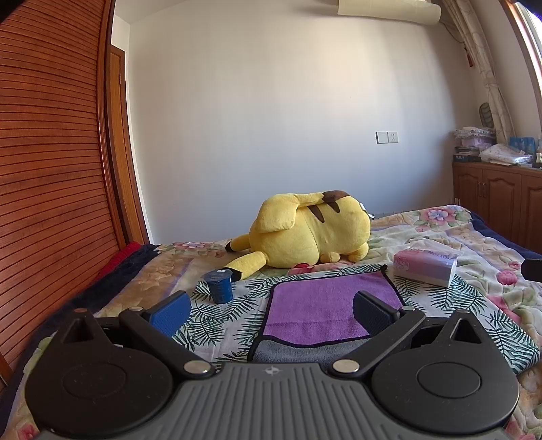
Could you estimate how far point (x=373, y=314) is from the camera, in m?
About 0.111 m.

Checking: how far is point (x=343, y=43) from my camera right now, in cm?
Point (x=343, y=43) sits about 143.7 cm away.

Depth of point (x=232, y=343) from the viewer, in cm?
It's 43.1 cm away.

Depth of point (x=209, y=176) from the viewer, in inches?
The camera is 70.3 in from point (x=209, y=176).

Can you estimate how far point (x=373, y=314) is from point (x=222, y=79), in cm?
roughly 192.0 cm

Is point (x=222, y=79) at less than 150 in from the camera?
Yes

